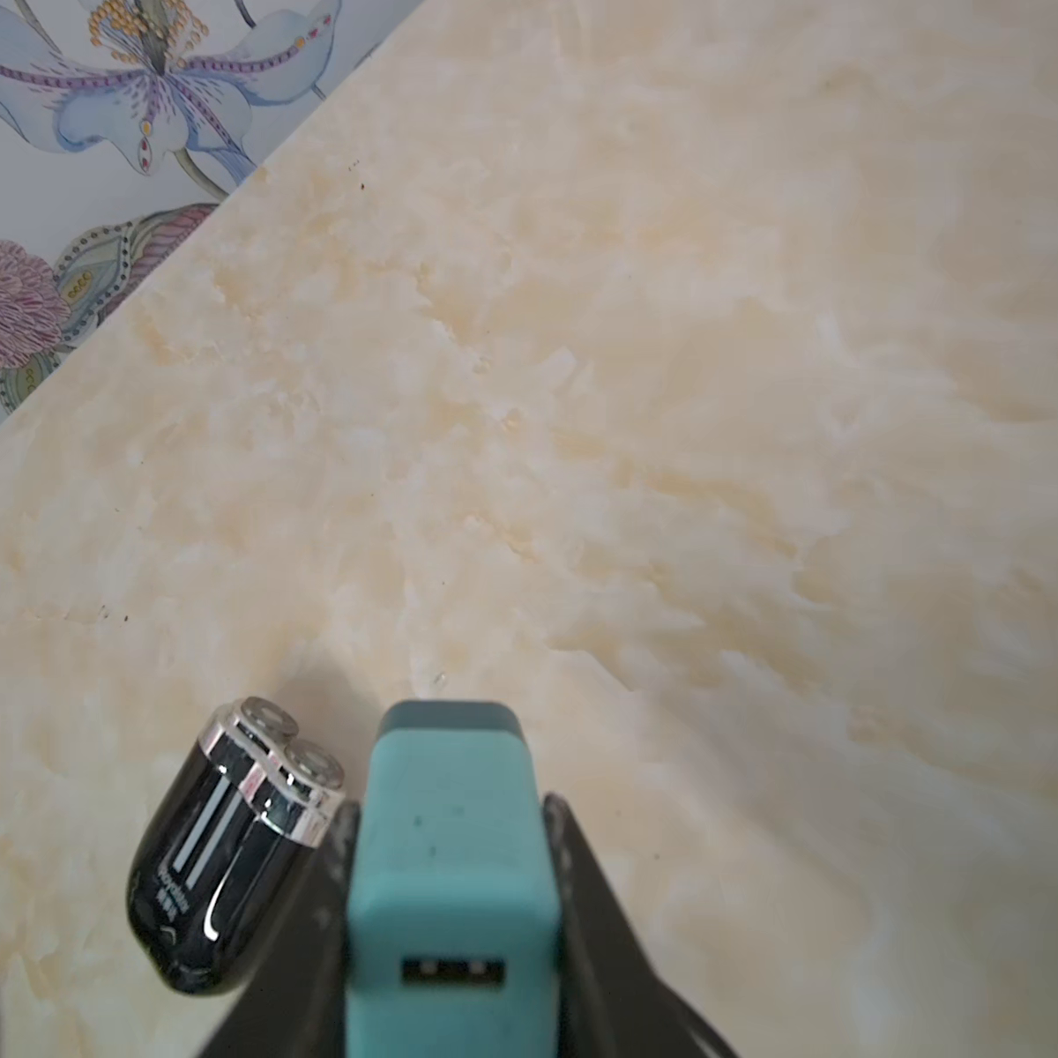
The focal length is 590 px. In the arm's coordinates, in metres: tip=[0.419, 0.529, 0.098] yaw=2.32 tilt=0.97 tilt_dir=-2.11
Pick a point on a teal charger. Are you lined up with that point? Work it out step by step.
Teal charger: at (456, 890)
Going straight down, the gripper lands at: (448, 845)
Error right in the picture ≈ 0.011 m
Error up in the picture ≈ -0.004 m
Picture right, in the arm's axes = (cos(yaw), sin(yaw)) = (cos(2.32), sin(2.32)) = (-0.681, 0.732)
Picture up, in the arm's axes = (-sin(yaw), cos(yaw)) = (-0.732, -0.681)
Move = error right × picture right + error up × picture up = 0.011 × (-0.681, 0.732) + (-0.004) × (-0.732, -0.681) = (-0.005, 0.011) m
New position = tip + move = (0.419, 0.529) + (-0.005, 0.011) = (0.414, 0.540) m
Distance to move = √((-0.005)² + 0.011²) = 0.012 m
Lined up (within 0.02 m)? 0.012 < 0.02, so yes
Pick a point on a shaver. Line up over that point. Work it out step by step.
Shaver: at (249, 802)
Going straight down, the gripper lands at: (448, 845)
Error right in the picture ≈ -0.084 m
Error up in the picture ≈ 0.006 m
Picture right, in the arm's axes = (cos(yaw), sin(yaw)) = (cos(2.32), sin(2.32)) = (-0.681, 0.732)
Picture up, in the arm's axes = (-sin(yaw), cos(yaw)) = (-0.732, -0.681)
Move = error right × picture right + error up × picture up = -0.084 × (-0.681, 0.732) + 0.006 × (-0.732, -0.681) = (0.053, -0.066) m
New position = tip + move = (0.419, 0.529) + (0.053, -0.066) = (0.472, 0.463) m
Distance to move = √(0.053² + (-0.066)²) = 0.085 m
Lined up before the move (within 0.02 m)? 0.085 ≥ 0.02, so no
